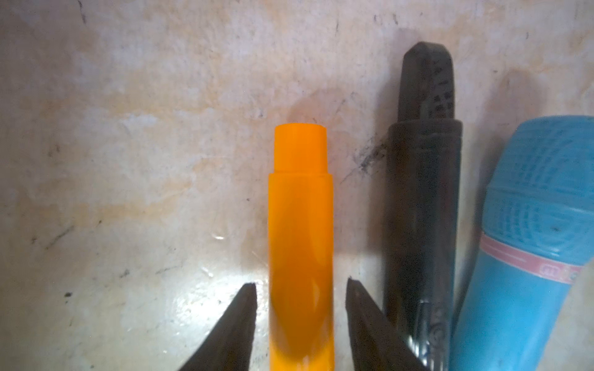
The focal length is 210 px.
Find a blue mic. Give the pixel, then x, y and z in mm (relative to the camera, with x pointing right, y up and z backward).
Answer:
(527, 257), at (107, -33, -97)

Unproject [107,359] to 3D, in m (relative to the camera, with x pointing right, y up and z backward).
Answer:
(-0.104, -0.090, -0.113)

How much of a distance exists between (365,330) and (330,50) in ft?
0.394

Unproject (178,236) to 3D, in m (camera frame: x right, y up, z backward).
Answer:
(-0.064, -0.027, -0.111)

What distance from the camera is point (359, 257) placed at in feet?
0.409

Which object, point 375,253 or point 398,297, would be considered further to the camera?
point 375,253

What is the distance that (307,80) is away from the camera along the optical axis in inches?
4.38

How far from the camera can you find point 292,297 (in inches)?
3.39

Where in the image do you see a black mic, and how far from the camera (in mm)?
(421, 209), 94 mm

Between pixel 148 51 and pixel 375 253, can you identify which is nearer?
pixel 148 51

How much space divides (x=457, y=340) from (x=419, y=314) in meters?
0.049

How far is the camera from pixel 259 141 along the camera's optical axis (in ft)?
0.366

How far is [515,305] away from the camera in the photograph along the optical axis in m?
0.099

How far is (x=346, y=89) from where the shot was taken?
114 millimetres

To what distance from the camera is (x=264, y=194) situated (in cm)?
11.4

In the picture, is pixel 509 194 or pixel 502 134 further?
pixel 502 134

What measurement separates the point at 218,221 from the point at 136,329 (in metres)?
0.071

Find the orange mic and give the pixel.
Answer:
[301,225]

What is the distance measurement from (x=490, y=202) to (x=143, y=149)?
0.186 meters

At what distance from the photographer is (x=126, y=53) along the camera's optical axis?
3.95 inches
